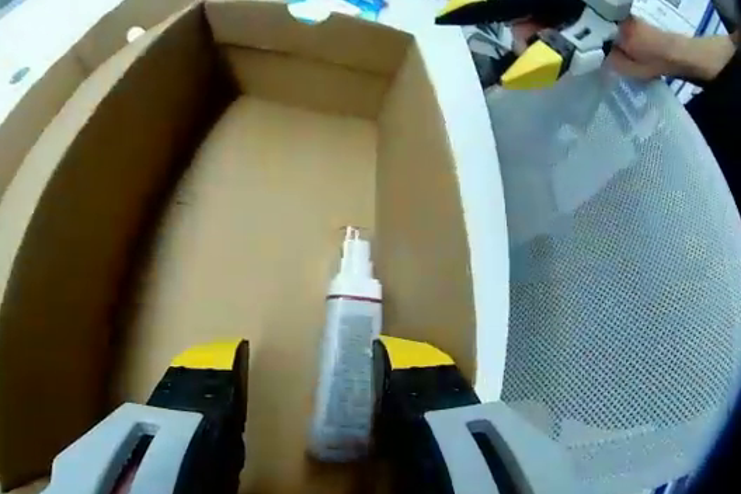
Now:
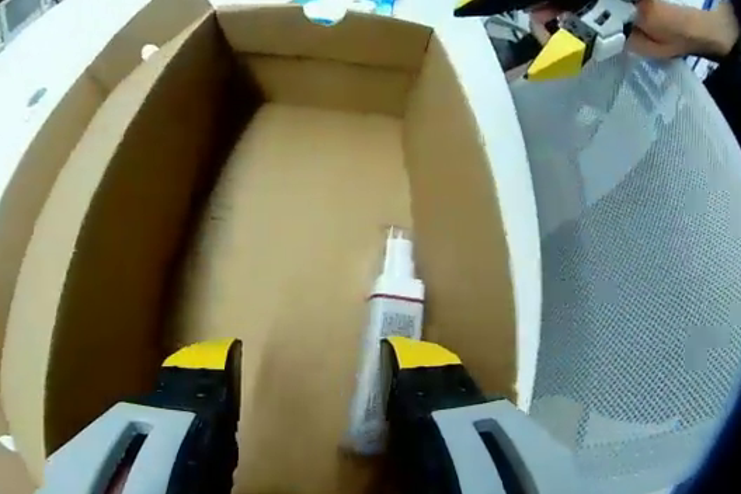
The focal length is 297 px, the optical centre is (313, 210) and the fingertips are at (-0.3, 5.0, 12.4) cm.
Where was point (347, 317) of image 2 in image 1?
[306, 316]
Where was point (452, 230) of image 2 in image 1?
[412, 230]
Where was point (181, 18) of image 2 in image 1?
[170, 4]
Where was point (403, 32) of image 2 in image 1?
[384, 38]
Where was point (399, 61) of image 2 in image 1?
[378, 65]
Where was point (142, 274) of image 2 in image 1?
[104, 252]
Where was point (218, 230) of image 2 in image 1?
[183, 216]
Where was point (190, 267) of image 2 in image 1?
[152, 250]
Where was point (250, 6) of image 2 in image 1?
out of view
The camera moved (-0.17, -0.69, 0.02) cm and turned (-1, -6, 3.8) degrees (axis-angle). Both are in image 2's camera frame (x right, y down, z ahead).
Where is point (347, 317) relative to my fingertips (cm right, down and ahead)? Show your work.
In image 1: (306, 316)
Lens distortion: too large to triangulate
Depth by eye: about 16.3 cm
Right of the camera: about 1.9 cm
Down from the camera: about 6.2 cm
Offset = (right, down, depth) - fingertips = (1.9, 6.2, 16.3) - (-0.3, 5.0, 12.4) = (2.2, 1.2, 3.9) cm
Would closing now pinch that exact spot? no
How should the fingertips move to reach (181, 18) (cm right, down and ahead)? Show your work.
In image 1: (170, 4)
Lens distortion: too large to triangulate
Depth by eye: about 17.0 cm
Right of the camera: about -9.8 cm
Down from the camera: about -14.2 cm
Offset = (right, down, depth) - fingertips = (-9.8, -14.2, 17.0) - (-0.3, 5.0, 12.4) = (-9.5, -19.2, 4.6) cm
Would closing now pinch that exact spot? no
